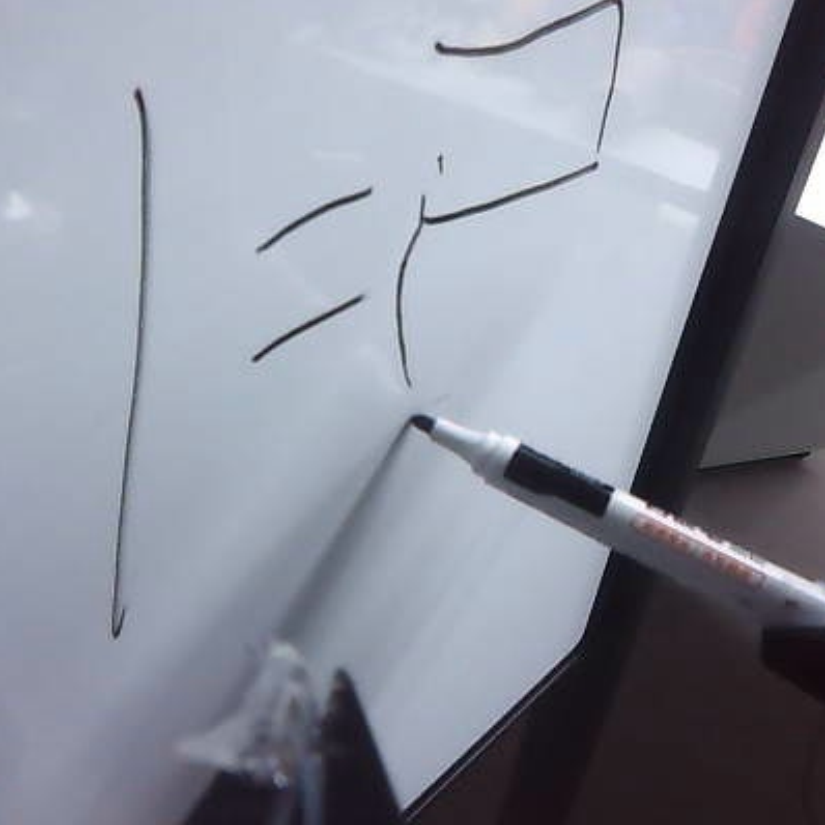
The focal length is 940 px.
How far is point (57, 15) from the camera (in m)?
0.14
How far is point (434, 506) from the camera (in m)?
0.31
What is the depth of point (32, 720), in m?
0.21
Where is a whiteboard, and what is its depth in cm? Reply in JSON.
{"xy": [59, 79], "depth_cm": 14.4}
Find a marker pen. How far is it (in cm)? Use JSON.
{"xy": [712, 566], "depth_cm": 23.9}
